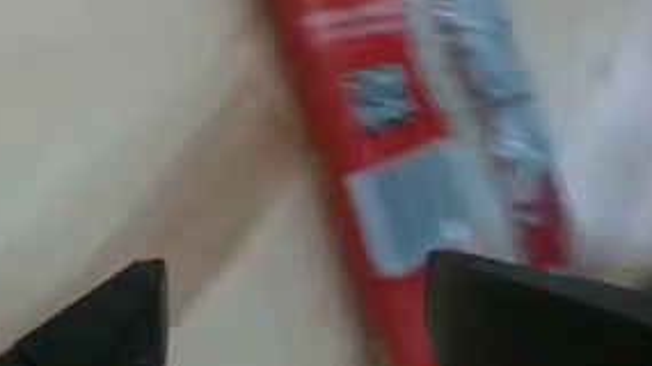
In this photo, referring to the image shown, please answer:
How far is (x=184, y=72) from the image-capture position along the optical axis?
19.1 cm

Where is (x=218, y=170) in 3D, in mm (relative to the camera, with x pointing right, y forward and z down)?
(-29, 193, -3)

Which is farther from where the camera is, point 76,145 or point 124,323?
point 76,145

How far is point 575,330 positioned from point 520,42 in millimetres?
245

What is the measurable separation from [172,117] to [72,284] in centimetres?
5.0

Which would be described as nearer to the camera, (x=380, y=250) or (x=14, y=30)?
(x=14, y=30)

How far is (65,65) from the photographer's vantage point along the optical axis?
0.546 feet

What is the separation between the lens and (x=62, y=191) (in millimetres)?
161

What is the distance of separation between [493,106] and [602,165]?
0.343ft

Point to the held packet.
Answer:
(406, 154)

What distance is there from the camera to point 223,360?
18.4 centimetres

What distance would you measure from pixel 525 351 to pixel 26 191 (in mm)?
114

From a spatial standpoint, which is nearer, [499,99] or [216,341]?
[216,341]

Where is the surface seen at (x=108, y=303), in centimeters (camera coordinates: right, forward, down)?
(-2.6, 8.5, 1.4)

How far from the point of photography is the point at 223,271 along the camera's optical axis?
0.620 feet

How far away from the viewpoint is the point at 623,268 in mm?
335

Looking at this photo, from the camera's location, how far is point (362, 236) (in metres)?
0.21

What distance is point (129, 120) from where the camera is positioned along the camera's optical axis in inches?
6.94
